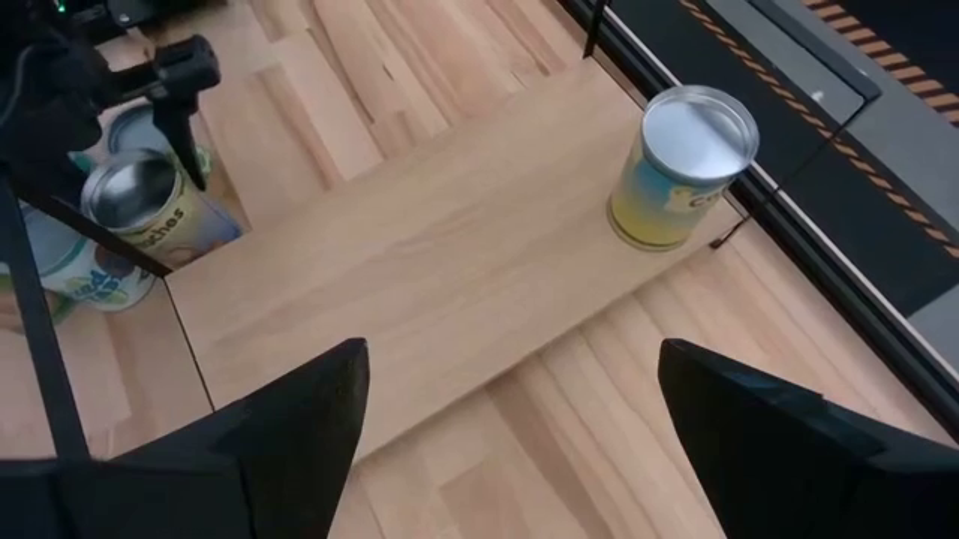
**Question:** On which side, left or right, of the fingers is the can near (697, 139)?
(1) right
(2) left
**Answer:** 1

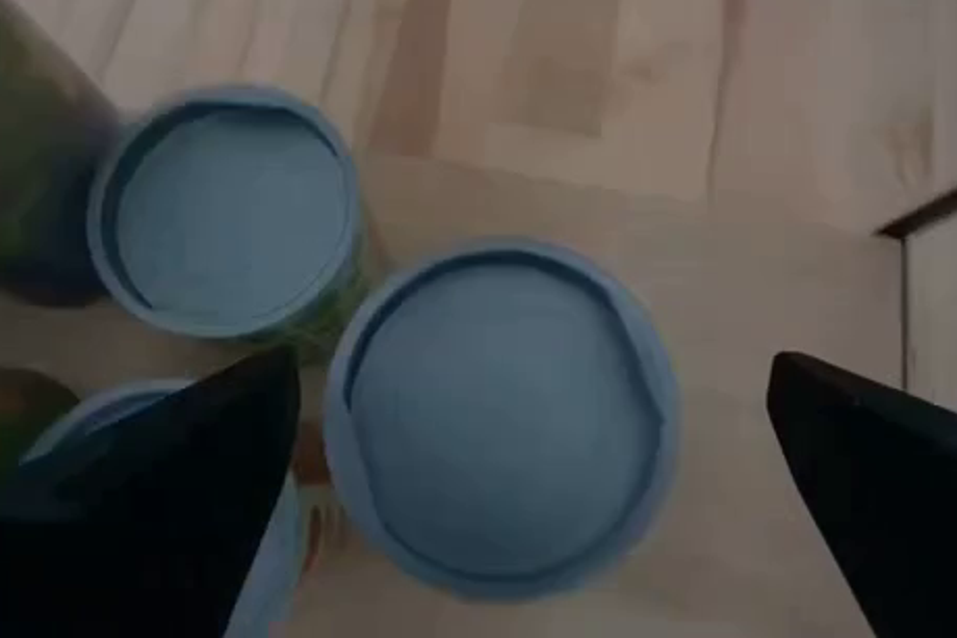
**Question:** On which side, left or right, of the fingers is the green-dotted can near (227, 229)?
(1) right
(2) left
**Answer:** 2

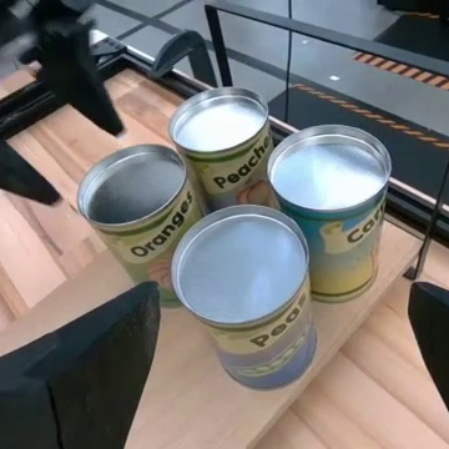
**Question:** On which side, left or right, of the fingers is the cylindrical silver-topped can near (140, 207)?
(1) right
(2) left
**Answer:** 2

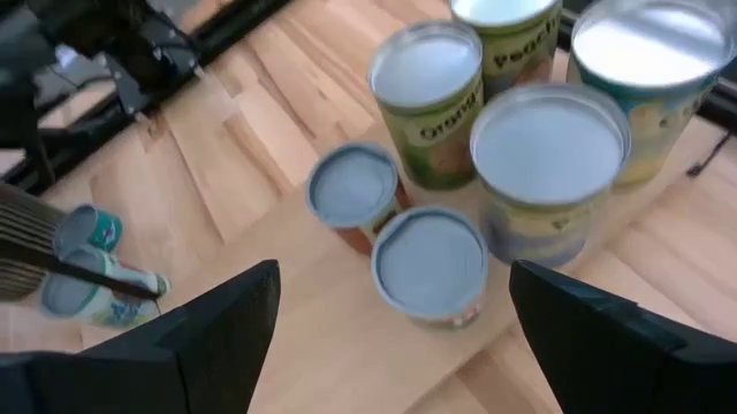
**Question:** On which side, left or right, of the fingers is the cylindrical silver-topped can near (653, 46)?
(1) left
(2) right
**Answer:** 2

